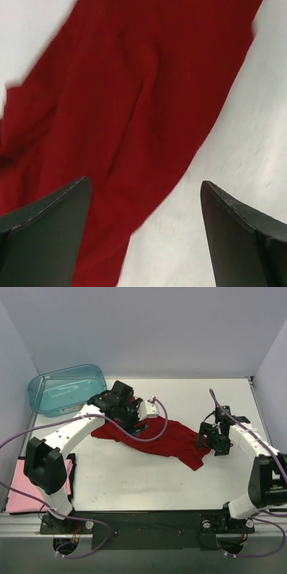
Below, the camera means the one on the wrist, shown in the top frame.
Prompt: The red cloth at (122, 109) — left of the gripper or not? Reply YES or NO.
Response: YES

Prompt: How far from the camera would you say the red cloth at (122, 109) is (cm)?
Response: 28.1 cm

